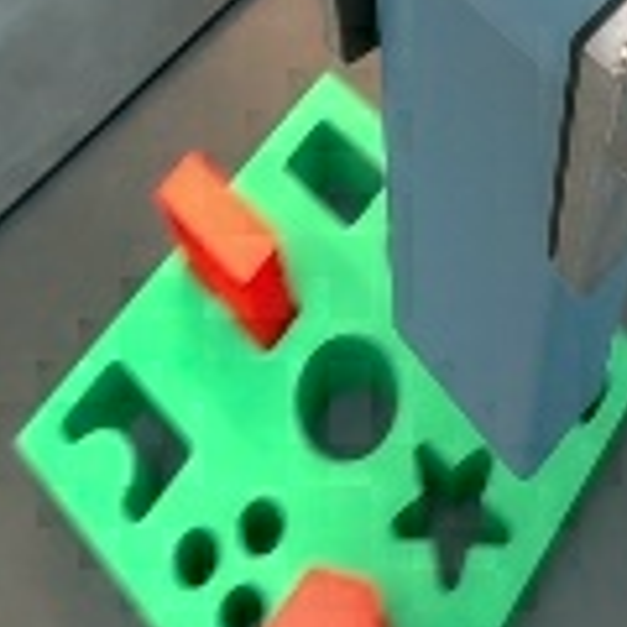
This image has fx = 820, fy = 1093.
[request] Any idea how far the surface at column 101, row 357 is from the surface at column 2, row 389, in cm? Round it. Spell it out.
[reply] nine centimetres
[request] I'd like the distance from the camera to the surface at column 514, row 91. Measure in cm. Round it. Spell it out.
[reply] thirteen centimetres
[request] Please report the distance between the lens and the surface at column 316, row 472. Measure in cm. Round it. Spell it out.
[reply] forty centimetres
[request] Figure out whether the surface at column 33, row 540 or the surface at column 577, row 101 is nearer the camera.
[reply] the surface at column 577, row 101
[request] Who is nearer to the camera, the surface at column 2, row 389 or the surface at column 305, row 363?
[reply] the surface at column 305, row 363
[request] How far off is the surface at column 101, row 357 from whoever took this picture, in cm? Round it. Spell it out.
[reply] forty-four centimetres
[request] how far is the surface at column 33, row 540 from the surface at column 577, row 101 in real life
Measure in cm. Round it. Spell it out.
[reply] forty-two centimetres
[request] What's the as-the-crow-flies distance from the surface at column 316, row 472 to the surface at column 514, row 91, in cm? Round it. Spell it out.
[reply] twenty-nine centimetres
